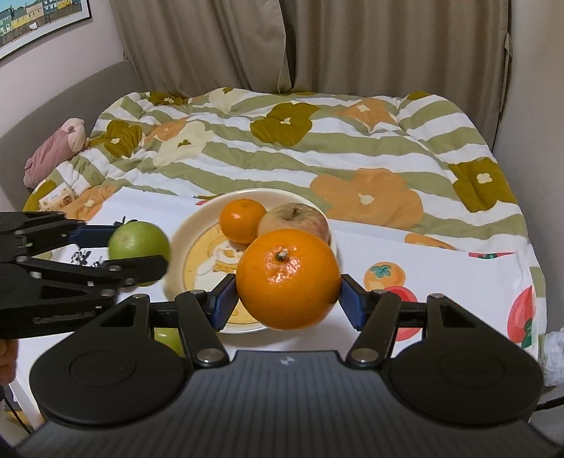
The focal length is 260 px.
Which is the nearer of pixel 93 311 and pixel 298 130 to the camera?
pixel 93 311

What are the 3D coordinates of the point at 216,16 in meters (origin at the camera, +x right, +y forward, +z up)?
(-0.357, 1.018, 1.032)

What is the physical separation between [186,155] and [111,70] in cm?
103.0

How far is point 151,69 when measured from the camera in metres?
1.349

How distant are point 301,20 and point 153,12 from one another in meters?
0.930

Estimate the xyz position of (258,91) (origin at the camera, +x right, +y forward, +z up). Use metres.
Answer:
(-0.137, 1.226, 0.646)

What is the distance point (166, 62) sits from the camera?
51.15 inches

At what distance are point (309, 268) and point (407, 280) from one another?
0.199 metres

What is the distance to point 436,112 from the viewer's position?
78.7cm

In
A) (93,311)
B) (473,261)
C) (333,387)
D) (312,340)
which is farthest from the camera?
(473,261)

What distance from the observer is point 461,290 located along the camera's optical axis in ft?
0.792

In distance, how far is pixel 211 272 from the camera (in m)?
0.298

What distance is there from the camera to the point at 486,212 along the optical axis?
50.8 centimetres

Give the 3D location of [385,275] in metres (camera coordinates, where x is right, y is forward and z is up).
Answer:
(0.112, 0.275, -0.065)

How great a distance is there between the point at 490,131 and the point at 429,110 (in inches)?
19.34

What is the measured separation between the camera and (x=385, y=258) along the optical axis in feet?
0.958

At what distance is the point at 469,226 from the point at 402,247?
350mm

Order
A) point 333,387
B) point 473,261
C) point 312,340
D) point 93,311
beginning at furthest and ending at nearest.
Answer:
point 473,261 > point 312,340 > point 93,311 > point 333,387

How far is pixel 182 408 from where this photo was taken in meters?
0.038

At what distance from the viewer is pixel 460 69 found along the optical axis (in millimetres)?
869

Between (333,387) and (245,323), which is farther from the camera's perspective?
(245,323)

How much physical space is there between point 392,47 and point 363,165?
718 mm

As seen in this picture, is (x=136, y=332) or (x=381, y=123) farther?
(x=381, y=123)
